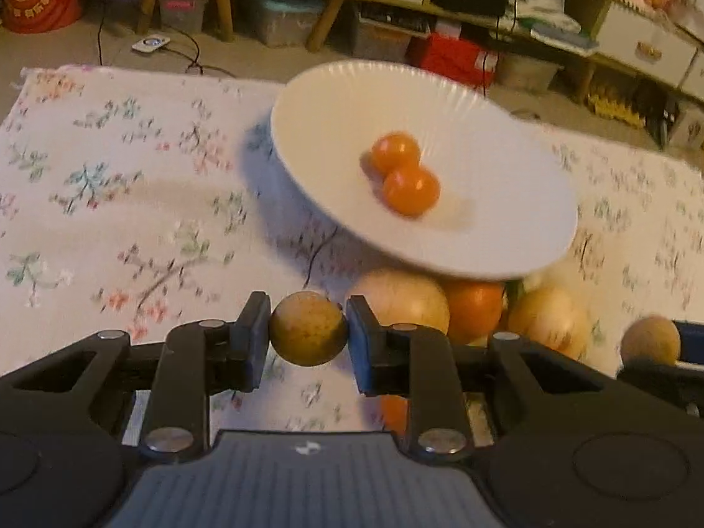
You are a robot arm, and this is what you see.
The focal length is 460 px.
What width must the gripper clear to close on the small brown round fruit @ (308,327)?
2.5 centimetres
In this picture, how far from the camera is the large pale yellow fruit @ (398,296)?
19.5 centimetres
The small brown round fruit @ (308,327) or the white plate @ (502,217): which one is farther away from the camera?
the white plate
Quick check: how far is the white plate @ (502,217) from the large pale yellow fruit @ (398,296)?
13.0 centimetres
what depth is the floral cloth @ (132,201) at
25.2 centimetres
